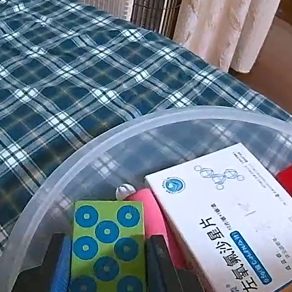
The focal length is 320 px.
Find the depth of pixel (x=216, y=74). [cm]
25.6

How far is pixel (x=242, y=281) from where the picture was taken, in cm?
12.0

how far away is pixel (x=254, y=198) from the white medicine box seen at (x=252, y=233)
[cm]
2.1

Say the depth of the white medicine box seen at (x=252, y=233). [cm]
13.7

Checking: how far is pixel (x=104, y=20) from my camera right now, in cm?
29.0

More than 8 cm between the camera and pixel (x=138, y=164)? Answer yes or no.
yes

